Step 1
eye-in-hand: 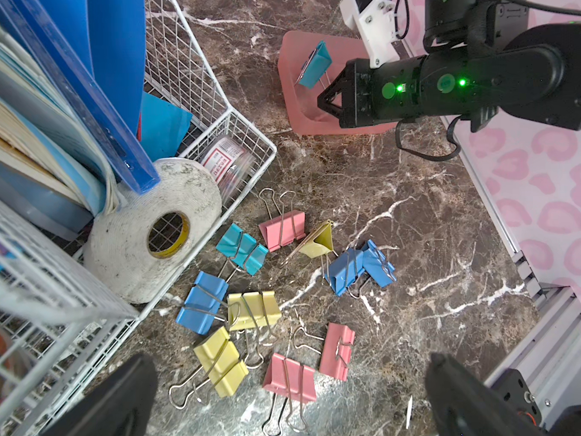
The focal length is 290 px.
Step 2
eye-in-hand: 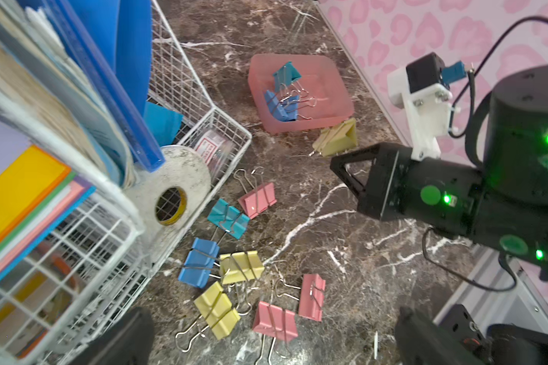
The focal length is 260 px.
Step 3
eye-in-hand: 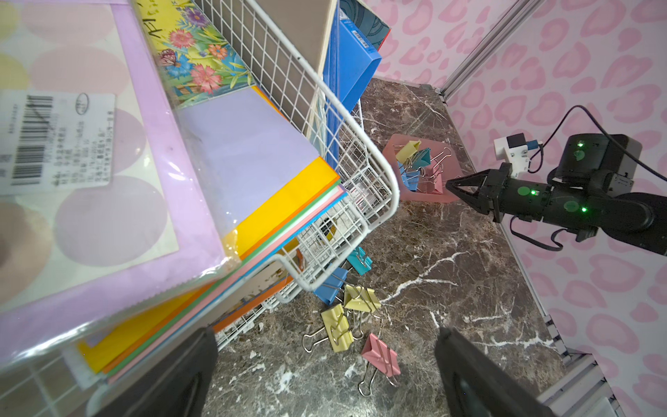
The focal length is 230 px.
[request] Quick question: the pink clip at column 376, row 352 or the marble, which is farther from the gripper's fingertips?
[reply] the marble
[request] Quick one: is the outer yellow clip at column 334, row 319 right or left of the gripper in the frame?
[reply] right
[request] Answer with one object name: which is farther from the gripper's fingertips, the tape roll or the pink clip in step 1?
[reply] the pink clip
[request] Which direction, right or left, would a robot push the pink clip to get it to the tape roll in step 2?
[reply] left
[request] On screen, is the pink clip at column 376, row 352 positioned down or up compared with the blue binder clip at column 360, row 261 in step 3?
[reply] down
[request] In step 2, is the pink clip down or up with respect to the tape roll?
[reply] down
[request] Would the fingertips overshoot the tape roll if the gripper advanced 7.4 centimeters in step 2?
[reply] no
